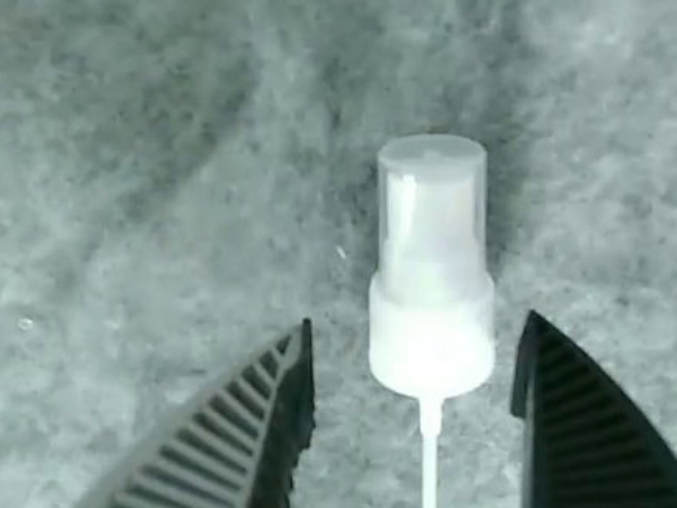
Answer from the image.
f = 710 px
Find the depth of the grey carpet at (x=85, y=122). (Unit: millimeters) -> The camera is 128 mm from the grey carpet at (x=85, y=122).
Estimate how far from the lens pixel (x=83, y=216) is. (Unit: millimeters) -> Looks like 137 mm.
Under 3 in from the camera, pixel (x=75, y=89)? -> No
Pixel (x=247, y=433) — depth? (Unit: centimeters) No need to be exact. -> Depth: 10 cm.
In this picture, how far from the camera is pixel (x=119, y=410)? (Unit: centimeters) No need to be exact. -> Around 17 cm.
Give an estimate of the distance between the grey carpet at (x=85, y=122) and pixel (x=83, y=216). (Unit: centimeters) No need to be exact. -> I get 2 cm.
